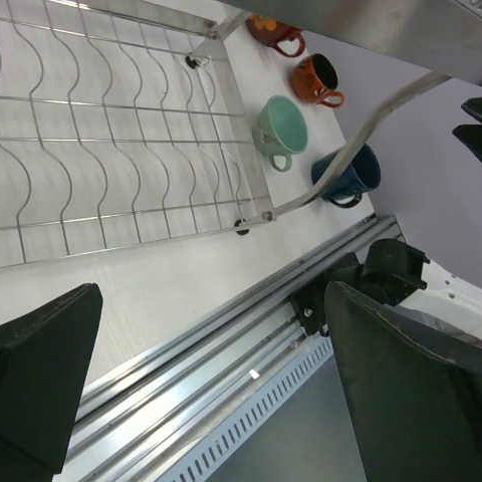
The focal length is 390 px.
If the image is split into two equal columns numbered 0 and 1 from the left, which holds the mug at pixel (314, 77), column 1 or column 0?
Column 1
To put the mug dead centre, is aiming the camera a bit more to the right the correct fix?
Yes
